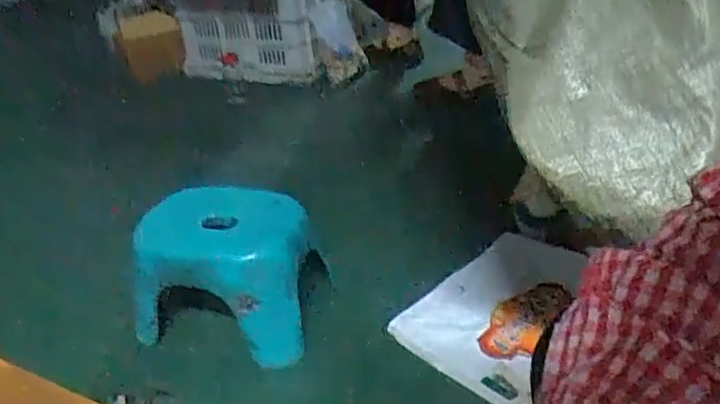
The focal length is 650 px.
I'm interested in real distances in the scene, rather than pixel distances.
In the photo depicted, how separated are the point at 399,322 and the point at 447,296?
112 mm

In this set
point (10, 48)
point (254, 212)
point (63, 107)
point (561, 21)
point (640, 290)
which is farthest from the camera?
point (254, 212)

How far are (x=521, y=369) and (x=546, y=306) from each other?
0.165 metres

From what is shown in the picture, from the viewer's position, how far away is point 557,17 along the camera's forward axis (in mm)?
614

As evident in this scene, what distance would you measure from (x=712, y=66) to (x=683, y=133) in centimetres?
6.0

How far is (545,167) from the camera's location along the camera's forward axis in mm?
582

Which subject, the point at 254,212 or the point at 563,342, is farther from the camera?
the point at 254,212

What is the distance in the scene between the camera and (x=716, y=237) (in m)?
0.319

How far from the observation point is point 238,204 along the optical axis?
3.546 feet

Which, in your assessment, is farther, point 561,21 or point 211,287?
point 211,287

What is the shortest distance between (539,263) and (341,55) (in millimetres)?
1205

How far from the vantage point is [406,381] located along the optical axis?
0.991 meters

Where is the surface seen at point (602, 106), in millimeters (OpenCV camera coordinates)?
(224, -89, 599)

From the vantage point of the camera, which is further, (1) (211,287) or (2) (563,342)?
(1) (211,287)

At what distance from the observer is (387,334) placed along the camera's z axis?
1043mm

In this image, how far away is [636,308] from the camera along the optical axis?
1.010 ft

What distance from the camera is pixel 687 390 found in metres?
0.280

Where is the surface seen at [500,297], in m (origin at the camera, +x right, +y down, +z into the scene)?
(0.245, 0.166, 1.125)

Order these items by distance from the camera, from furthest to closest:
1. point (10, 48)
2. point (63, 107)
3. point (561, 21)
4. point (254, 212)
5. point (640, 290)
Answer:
point (254, 212)
point (63, 107)
point (10, 48)
point (561, 21)
point (640, 290)

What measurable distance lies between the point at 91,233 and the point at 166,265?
0.182 meters

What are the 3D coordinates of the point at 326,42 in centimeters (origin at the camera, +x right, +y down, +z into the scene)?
(-10.6, -50.6, 205.9)

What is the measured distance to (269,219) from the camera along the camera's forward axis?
1.118 meters

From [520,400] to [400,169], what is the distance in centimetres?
44.8
